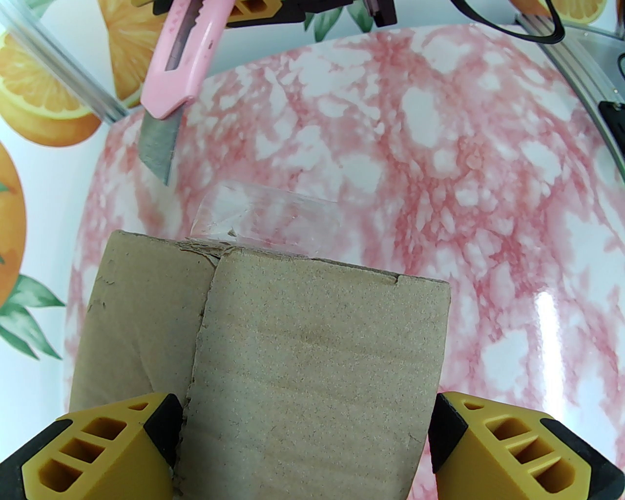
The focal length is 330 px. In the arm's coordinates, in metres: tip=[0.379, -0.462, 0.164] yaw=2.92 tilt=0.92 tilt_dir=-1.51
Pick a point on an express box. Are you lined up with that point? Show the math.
Express box: at (312, 352)
Where the gripper would land if it went straight down: (286, 403)
Error right in the image ≈ 0.013 m
Error up in the image ≈ 0.015 m
Image right, in the arm's axes = (cos(yaw), sin(yaw)) = (cos(2.92), sin(2.92)) = (-0.976, 0.220)
Image up, in the arm's axes = (-sin(yaw), cos(yaw)) = (-0.220, -0.976)
Move = error right × image right + error up × image up = 0.013 × (-0.976, 0.220) + 0.015 × (-0.220, -0.976) = (-0.016, -0.012) m
Goal = tip + move = (0.379, -0.462) + (-0.016, -0.012) = (0.363, -0.474) m
Length of the move = √((-0.016)² + (-0.012)²) = 0.02000 m
Lined up (within 0.02 m)? 0.02000 ≥ 0.02, so no
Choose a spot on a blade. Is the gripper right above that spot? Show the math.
Blade: at (159, 146)
Where the gripper would land if it went straight down: (286, 403)
Error right in the image ≈ -0.029 m
Error up in the image ≈ 0.075 m
Image right, in the arm's axes = (cos(yaw), sin(yaw)) = (cos(2.92), sin(2.92)) = (-0.976, 0.220)
Image up, in the arm's axes = (-sin(yaw), cos(yaw)) = (-0.220, -0.976)
Move = error right × image right + error up × image up = -0.029 × (-0.976, 0.220) + 0.075 × (-0.220, -0.976) = (0.012, -0.080) m
Goal = tip + move = (0.379, -0.462) + (0.012, -0.080) = (0.391, -0.542) m
Length of the move = √(0.012² + (-0.080)²) = 0.081 m
Lined up (within 0.02 m)? 0.081 ≥ 0.02, so no
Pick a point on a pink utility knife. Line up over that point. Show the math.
Pink utility knife: at (191, 49)
Where the gripper would land if it went straight down: (286, 403)
Error right in the image ≈ -0.014 m
Error up in the image ≈ 0.101 m
Image right, in the arm's axes = (cos(yaw), sin(yaw)) = (cos(2.92), sin(2.92)) = (-0.976, 0.220)
Image up, in the arm's axes = (-sin(yaw), cos(yaw)) = (-0.220, -0.976)
Move = error right × image right + error up × image up = -0.014 × (-0.976, 0.220) + 0.101 × (-0.220, -0.976) = (-0.009, -0.102) m
Goal = tip + move = (0.379, -0.462) + (-0.009, -0.102) = (0.370, -0.564) m
Length of the move = √((-0.009)² + (-0.102)²) = 0.102 m
Lined up before moving (within 0.02 m)? 0.102 ≥ 0.02, so no
